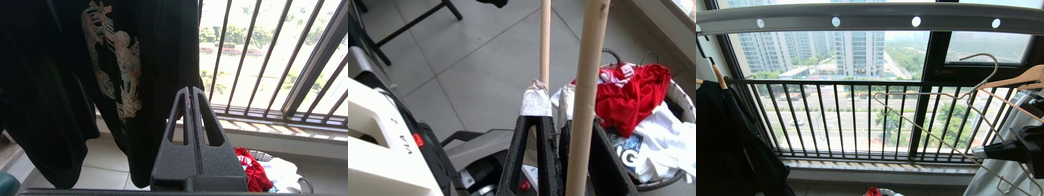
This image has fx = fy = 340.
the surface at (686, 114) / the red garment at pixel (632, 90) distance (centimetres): 18.7
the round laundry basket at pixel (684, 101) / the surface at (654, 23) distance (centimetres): 46.9
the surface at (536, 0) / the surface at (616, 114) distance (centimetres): 86.3
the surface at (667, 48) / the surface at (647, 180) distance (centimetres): 66.1
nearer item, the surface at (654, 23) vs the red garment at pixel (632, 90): red garment at pixel (632, 90)
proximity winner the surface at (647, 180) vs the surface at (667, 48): surface at (647, 180)
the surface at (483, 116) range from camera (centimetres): 140.6
